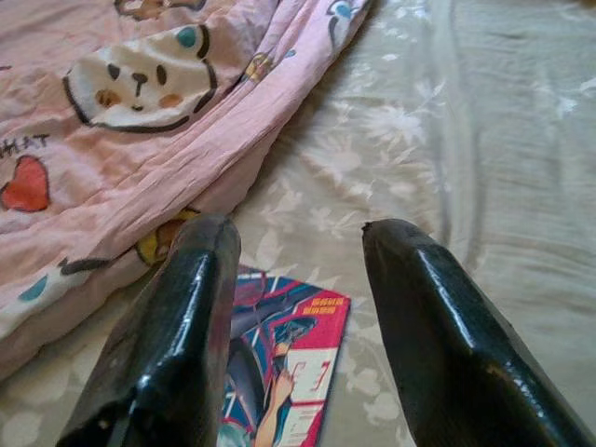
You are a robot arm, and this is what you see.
Depth reading at the spot at pixel <401, 81>? No need to be exact.
approx. 55 centimeters
What's the depth to the spot at pixel <264, 37>? No need to be exact.
approx. 56 centimeters
Find the real distance, not the image one, between the spot at pixel <295, 300> and the spot at pixel <320, 205>. No need to be exact.
approx. 12 centimeters
How far is the spot at pixel <582, 263> from where the picture was taken? No need to be exact.
approx. 37 centimeters
The spot at pixel <36, 419> or the spot at pixel <320, 205>: which one is nearer the camera?
the spot at pixel <36, 419>
